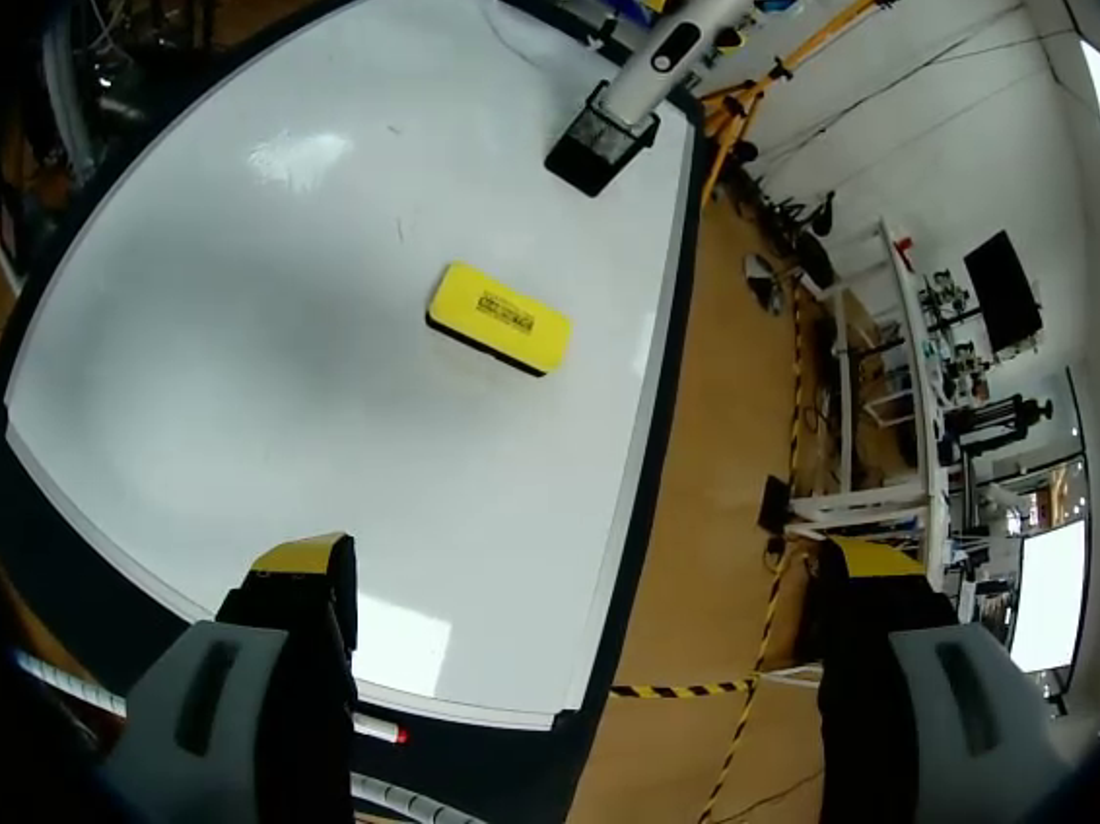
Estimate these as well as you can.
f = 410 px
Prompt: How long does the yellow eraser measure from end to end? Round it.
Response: ~4 inches.

